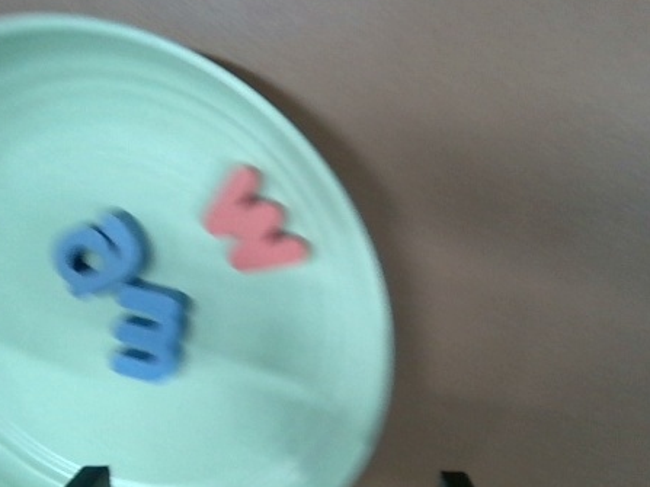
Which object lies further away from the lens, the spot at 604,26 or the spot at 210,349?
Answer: The spot at 210,349.
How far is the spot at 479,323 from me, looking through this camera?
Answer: 19.6 cm.
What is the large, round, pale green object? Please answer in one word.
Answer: Plate
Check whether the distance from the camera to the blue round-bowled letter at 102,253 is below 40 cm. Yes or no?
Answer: Yes.
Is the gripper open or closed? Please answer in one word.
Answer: Open
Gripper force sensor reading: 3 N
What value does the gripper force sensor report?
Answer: The gripper force sensor reports 3 N.
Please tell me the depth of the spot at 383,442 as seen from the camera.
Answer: 21.3 cm.
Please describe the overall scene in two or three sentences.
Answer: A pale green plate rests on a plain brown surface and extends beyond the left side of the view. On it lie two blue letter-shaped pieces close together and one red letter-shaped piece set apart from them. The dark tips of the gripper are visible at the bottom edge, and the image is somewhat blurred.
